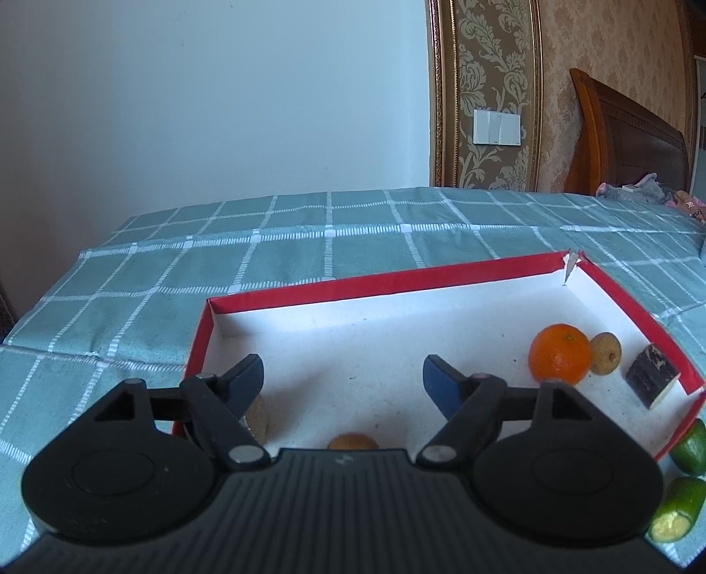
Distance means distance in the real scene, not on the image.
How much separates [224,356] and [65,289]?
0.295 meters

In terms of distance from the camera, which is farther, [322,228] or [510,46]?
[510,46]

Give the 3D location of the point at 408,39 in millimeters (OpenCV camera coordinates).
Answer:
(158, -580, 630)

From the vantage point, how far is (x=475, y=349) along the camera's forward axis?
0.688 feet

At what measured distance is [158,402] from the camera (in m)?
0.083

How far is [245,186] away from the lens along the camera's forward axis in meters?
0.711

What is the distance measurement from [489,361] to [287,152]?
0.645 meters

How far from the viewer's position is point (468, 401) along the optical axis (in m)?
0.082

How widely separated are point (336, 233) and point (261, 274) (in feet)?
0.373

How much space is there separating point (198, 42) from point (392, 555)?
793 mm

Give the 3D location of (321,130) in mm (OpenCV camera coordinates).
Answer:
(-50, -338, 696)

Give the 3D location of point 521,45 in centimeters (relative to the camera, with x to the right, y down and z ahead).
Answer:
(49.3, -64.4, 63.6)

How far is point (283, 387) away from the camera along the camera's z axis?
191mm

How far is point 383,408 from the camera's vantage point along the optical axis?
0.175 meters

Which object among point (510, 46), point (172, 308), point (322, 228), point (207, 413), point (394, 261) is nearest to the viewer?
point (207, 413)

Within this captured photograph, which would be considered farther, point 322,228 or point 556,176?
point 556,176

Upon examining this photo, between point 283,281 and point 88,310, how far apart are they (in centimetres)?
21.9

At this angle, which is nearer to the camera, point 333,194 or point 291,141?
point 333,194

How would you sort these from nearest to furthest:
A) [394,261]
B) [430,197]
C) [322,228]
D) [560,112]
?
[394,261], [322,228], [430,197], [560,112]

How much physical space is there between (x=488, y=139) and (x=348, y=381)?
783 mm

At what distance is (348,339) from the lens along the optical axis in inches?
8.86

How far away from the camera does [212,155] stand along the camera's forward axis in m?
0.652

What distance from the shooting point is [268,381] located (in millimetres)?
195
